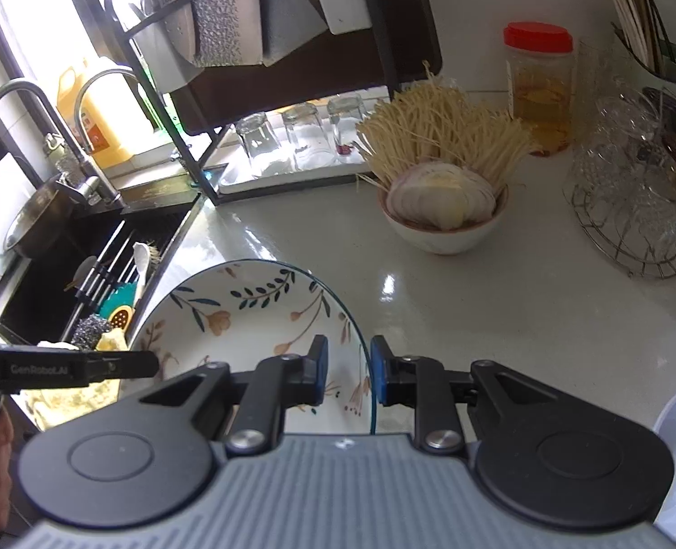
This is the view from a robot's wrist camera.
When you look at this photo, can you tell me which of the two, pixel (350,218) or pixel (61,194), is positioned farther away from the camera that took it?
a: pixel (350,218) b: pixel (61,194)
b
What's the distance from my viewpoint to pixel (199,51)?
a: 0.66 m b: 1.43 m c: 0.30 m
c
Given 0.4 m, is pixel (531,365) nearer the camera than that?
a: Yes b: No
a
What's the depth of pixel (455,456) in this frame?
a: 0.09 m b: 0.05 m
b
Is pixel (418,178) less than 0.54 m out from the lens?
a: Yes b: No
a
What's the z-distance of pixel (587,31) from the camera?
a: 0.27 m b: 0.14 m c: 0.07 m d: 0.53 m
a
